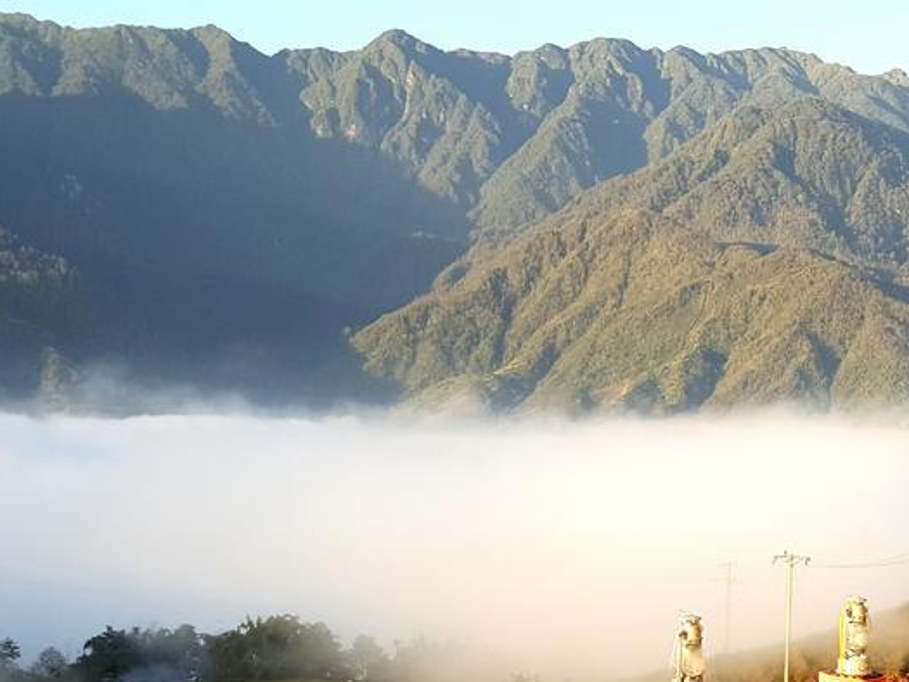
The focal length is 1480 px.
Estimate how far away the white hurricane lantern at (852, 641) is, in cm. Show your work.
Endpoints: (853, 596), (854, 676)
Actual size ~ 36.5 cm
Apparent size = sqrt((854 - 853)**2 + (676 - 596)**2) = 80 px
Distance = focal length * actual size / apparent size = 1480 * 36.5 / 80 = 675.2 cm
